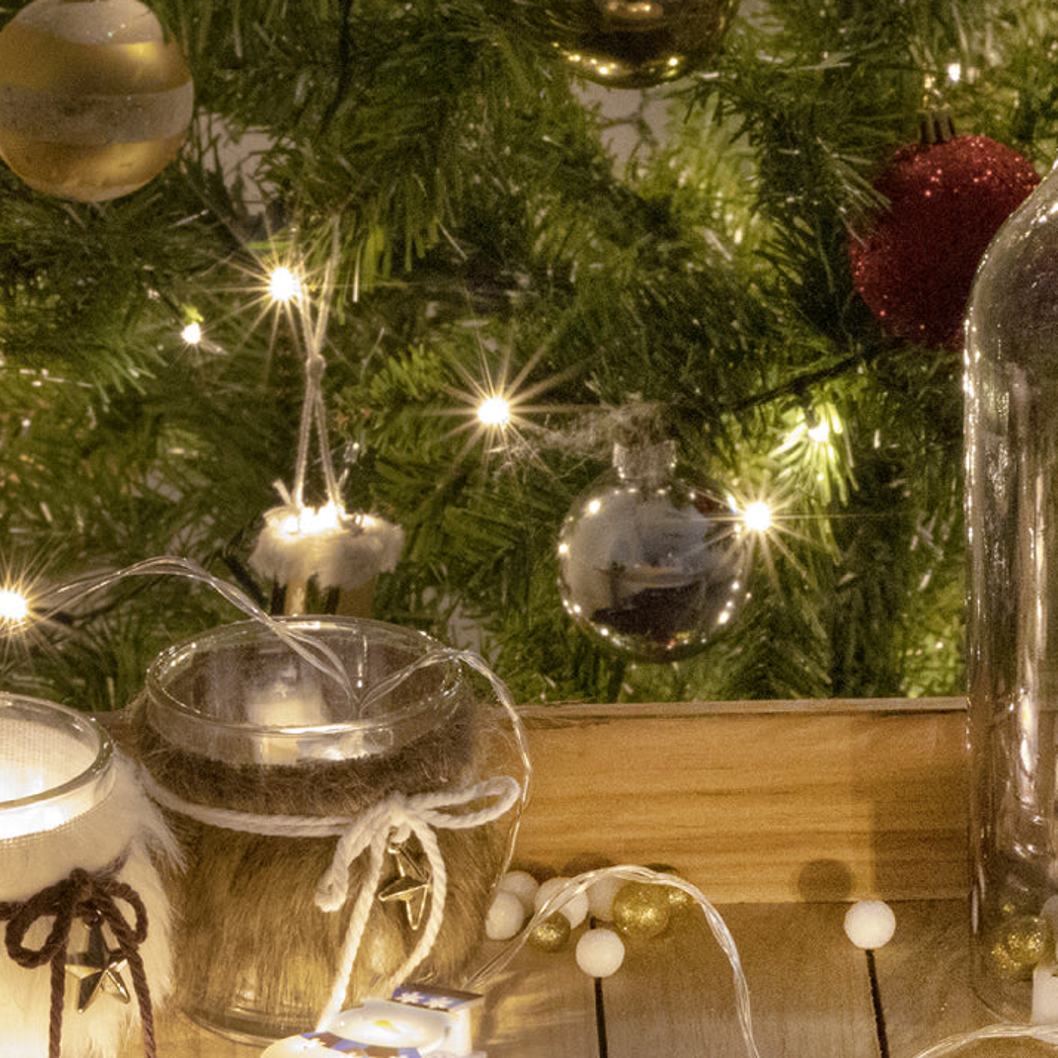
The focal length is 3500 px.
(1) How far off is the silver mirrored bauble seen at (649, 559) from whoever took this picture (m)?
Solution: 1.015 m
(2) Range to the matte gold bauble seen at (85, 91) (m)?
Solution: 0.960 m
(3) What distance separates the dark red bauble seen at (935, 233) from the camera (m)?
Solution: 0.995 m
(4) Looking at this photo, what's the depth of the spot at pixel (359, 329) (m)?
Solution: 1.105 m
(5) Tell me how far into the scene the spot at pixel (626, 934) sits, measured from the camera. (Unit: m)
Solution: 1.016 m
